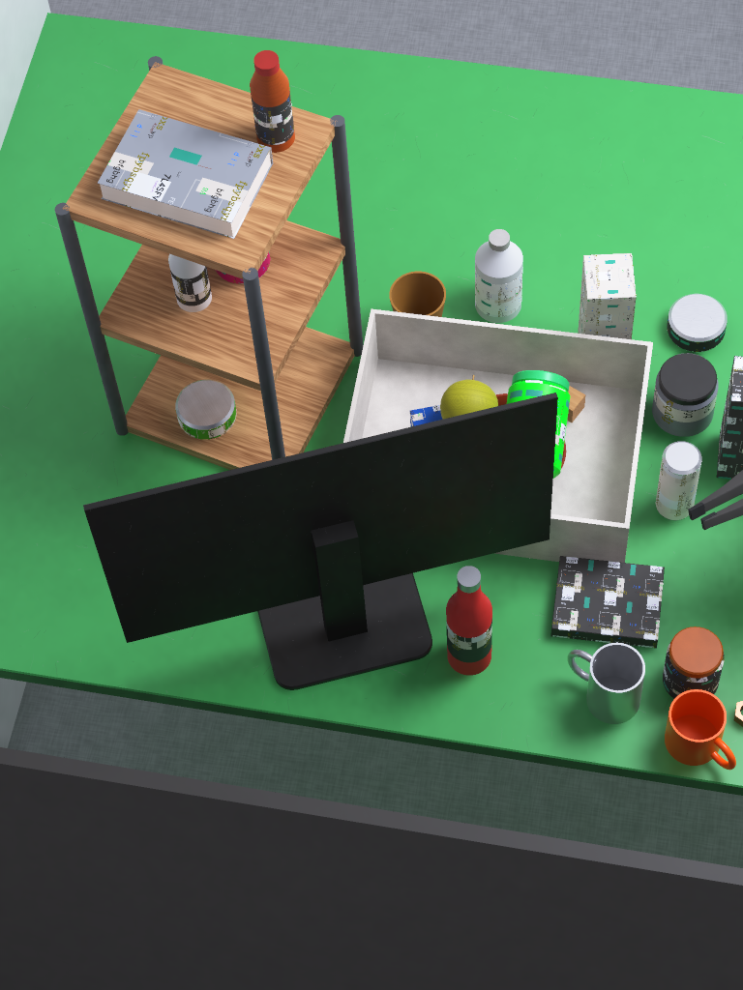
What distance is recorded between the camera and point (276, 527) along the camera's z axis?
269.3 centimetres

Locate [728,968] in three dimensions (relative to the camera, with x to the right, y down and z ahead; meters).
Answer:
(0.440, 0.585, 2.679)

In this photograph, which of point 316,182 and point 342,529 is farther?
point 316,182

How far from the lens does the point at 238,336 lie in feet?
9.443

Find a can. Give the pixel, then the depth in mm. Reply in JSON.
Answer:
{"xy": [697, 322], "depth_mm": 3142}

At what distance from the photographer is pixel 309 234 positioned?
295.7 centimetres

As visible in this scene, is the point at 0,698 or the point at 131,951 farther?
the point at 0,698

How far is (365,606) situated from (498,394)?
14.42 inches

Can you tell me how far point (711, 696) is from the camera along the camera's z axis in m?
2.805

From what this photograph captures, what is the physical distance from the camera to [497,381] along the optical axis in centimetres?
314.4

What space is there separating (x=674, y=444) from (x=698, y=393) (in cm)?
11.9

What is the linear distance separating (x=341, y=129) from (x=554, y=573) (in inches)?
27.14

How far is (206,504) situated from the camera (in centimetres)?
260.3

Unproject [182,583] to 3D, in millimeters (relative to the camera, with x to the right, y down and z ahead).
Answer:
(-240, 112, 2755)

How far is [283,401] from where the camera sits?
123.03 inches

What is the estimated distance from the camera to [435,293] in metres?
3.152

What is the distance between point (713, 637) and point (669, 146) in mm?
893

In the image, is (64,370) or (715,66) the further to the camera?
(715,66)

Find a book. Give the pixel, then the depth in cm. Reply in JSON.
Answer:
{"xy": [186, 173], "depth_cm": 265.6}
